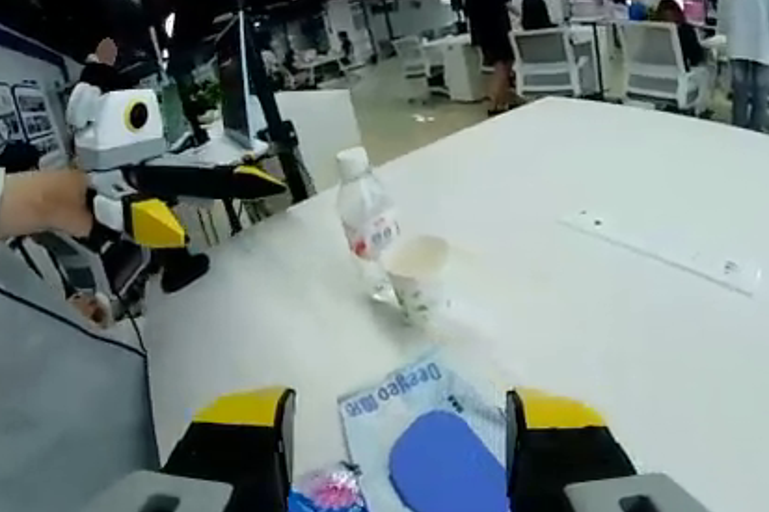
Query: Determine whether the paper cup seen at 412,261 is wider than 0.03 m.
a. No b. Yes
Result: b
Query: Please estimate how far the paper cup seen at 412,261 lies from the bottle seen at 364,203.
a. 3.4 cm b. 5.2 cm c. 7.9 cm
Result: c
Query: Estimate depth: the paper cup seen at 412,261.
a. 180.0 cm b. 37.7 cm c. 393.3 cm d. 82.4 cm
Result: b
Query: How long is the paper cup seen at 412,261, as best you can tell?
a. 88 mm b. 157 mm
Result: a
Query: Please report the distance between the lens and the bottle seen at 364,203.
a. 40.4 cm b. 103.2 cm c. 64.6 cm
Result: a
